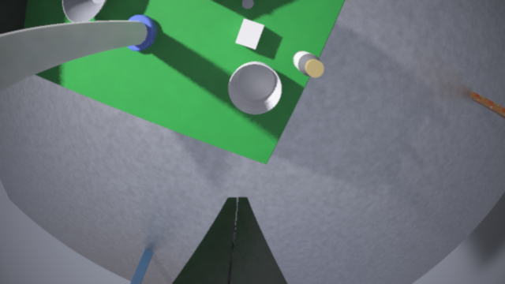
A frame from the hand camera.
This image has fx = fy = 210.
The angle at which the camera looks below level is 62°.
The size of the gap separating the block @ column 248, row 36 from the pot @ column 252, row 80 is 2.6 centimeters.
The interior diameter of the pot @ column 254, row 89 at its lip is 10.1 centimeters.
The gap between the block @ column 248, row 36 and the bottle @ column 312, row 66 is 8.3 centimeters.
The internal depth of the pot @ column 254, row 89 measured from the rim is 7.2 centimeters.
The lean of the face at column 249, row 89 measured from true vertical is 90°.
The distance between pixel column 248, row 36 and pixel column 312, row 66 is 15.8 centimeters.
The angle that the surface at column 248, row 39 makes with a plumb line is 90°.
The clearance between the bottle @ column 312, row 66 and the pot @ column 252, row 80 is 4.2 centimeters.
